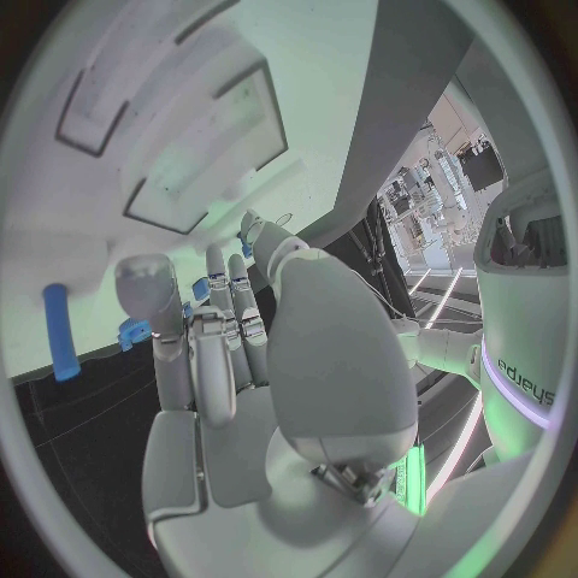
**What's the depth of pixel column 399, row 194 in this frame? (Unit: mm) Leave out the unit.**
2674

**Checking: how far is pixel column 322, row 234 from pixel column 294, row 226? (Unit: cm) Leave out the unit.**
19.8

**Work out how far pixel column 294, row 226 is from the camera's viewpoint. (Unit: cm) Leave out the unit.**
23.2

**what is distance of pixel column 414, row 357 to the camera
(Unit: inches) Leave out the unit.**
14.4

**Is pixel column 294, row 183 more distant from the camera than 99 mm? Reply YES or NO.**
YES.

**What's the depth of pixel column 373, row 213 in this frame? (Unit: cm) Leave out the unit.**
60.0

